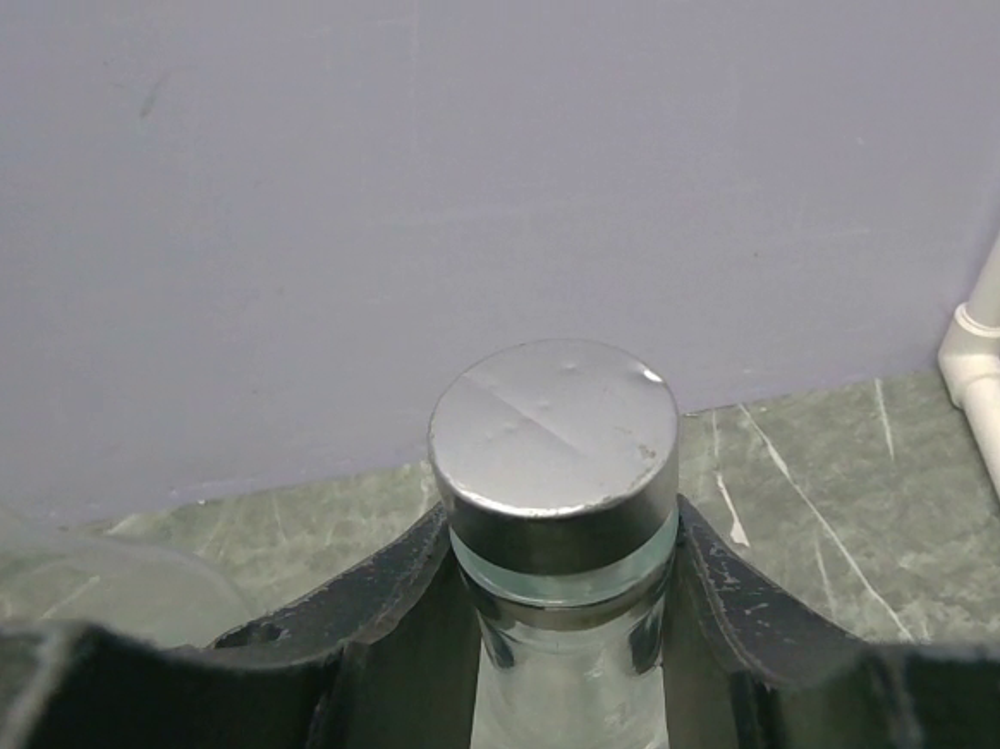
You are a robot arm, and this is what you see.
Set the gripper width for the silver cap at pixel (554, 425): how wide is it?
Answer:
3.2 centimetres
